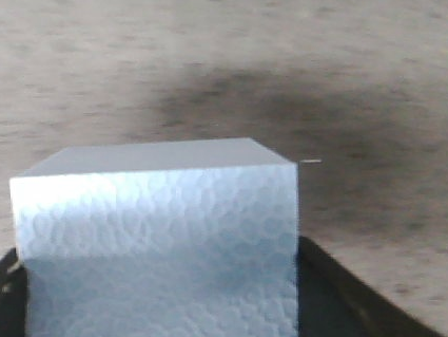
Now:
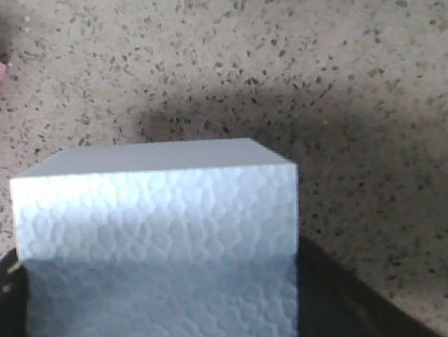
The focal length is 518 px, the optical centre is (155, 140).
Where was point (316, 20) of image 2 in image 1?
out of view
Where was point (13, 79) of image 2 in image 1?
out of view
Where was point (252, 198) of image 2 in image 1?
moved
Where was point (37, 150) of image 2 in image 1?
out of view
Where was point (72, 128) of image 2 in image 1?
out of view
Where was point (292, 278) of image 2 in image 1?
on the gripper
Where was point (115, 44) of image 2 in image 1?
out of view
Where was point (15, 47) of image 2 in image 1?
out of view
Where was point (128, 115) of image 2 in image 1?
out of view
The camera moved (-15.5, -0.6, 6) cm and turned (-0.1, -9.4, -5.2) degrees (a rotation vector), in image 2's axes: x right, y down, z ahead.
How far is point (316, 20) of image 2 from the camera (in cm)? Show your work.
Same point in image 1: out of view, so can't triangulate
Depth ≈ 19.6 cm
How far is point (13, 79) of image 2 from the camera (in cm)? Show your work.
Same point in image 1: out of view, so can't triangulate
Depth ≈ 21.8 cm
